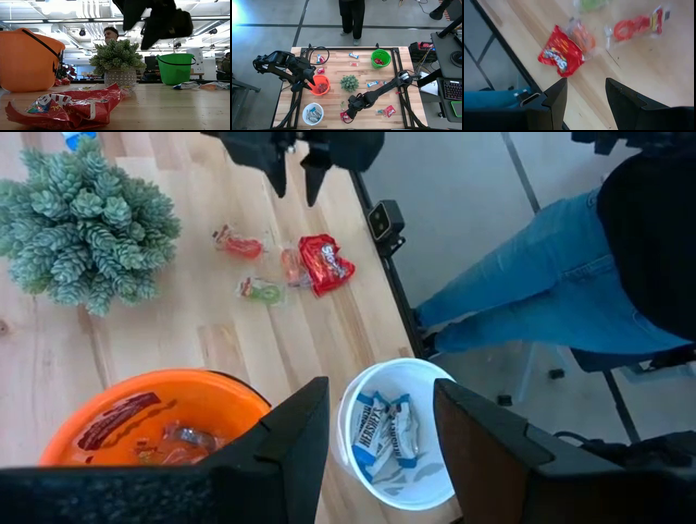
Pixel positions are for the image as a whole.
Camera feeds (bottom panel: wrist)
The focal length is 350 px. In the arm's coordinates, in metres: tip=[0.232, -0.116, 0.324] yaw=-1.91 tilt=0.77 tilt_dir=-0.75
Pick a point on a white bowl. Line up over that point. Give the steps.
White bowl: pixel (397, 437)
Spot straight below the gripper: (256, 441)
Offset right in the image ≈ 0.164 m
Offset up in the image ≈ 0.006 m
Image right, in the arm's axes = (cos(yaw), sin(yaw)) = (cos(-1.91), sin(-1.91)) = (-0.333, -0.943)
Image up, in the arm's axes = (-sin(yaw), cos(yaw)) = (0.943, -0.333)
Move = offset right × image right + offset up × image up = 0.164 × (-0.333, -0.943) + 0.006 × (0.943, -0.333) = (-0.049, -0.157) m
Target = tip + move = (0.232, -0.116) + (-0.049, -0.157) = (0.183, -0.273) m
Length of the move = √((-0.049)² + (-0.157)²) = 0.164 m
Lined up before moving (within 0.02 m)? 0.164 ≥ 0.02, so no
